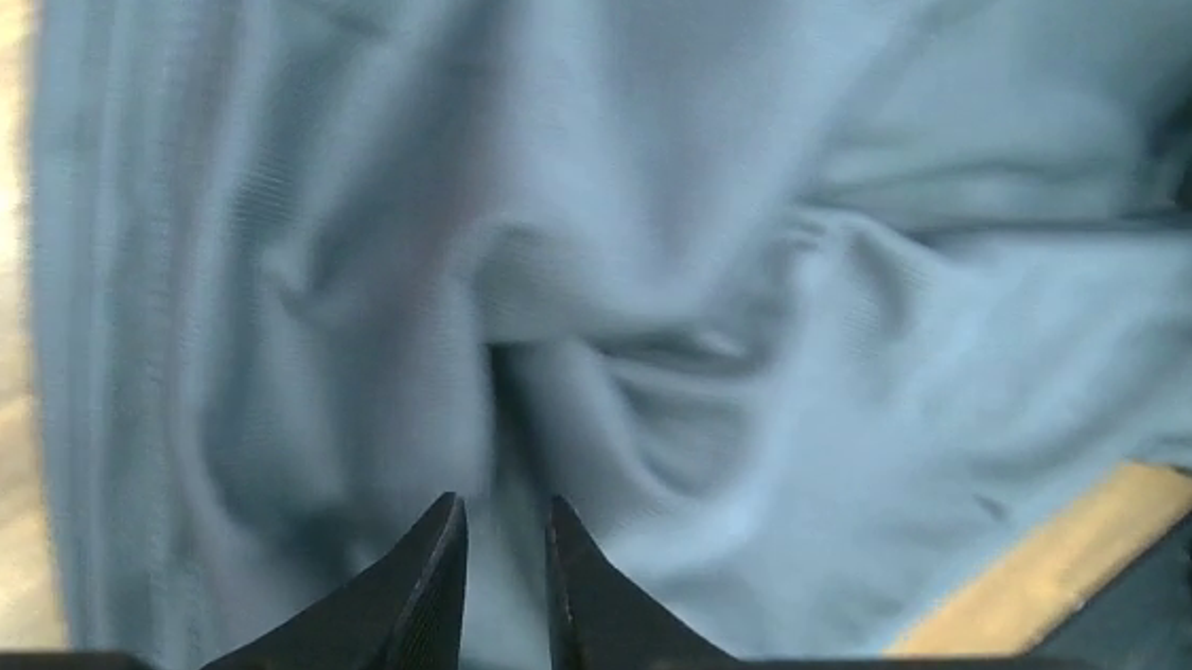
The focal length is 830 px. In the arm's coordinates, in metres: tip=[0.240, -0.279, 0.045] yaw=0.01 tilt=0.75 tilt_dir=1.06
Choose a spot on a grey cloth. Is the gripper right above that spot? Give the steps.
Grey cloth: at (739, 219)
Spot straight below the gripper: (481, 497)
Error right in the picture ≈ 0.053 m
Error up in the picture ≈ 0.051 m
Picture right, in the arm's axes = (cos(yaw), sin(yaw)) = (cos(0.01), sin(0.01)) = (1.000, 0.010)
Picture up, in the arm's axes = (-sin(yaw), cos(yaw)) = (-0.010, 1.000)
Move = error right × picture right + error up × picture up = 0.053 × (1.000, 0.010) + 0.051 × (-0.010, 1.000) = (0.052, 0.052) m
Target = tip + move = (0.240, -0.279) + (0.052, 0.052) = (0.292, -0.227) m
Length of the move = √(0.052² + 0.052²) = 0.074 m
Lined up (within 0.02 m)? 0.074 ≥ 0.02, so no
